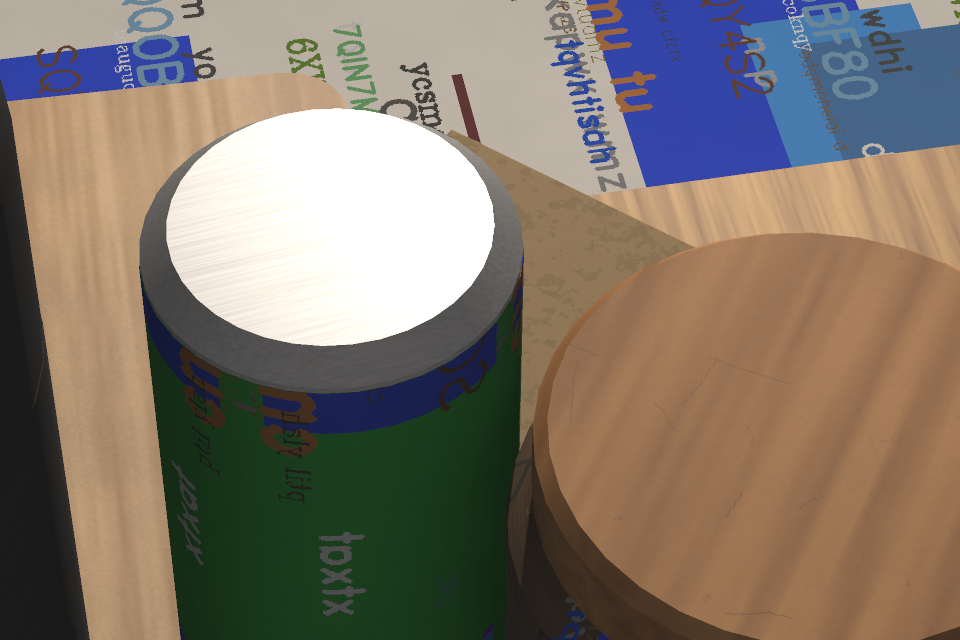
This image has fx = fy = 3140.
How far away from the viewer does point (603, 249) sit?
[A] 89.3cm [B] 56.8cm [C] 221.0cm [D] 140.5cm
[B]
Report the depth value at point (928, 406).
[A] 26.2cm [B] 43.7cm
[B]
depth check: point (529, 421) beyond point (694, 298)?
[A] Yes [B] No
[A]
